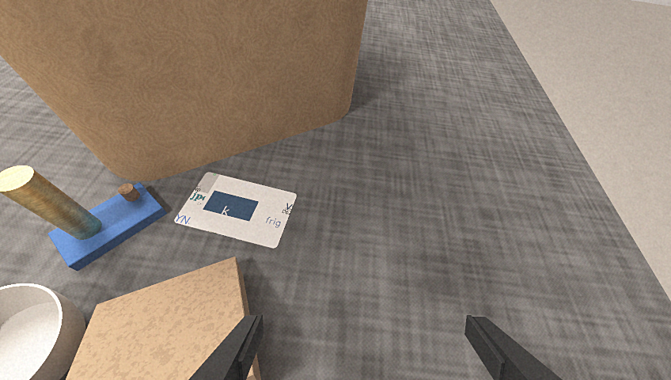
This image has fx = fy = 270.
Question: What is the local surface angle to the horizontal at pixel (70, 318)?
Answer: 86°.

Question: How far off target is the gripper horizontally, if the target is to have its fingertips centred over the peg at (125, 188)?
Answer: 19.4 cm.

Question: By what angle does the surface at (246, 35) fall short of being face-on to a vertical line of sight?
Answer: 90°.

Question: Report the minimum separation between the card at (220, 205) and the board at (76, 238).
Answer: 0.9 cm.

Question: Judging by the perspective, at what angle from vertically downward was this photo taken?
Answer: 35°.

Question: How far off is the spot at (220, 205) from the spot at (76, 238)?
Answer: 9.6 cm.

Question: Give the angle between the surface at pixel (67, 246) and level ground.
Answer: 0°.

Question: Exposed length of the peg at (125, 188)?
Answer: 1.1 cm.

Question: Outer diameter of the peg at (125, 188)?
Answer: 1.0 cm.

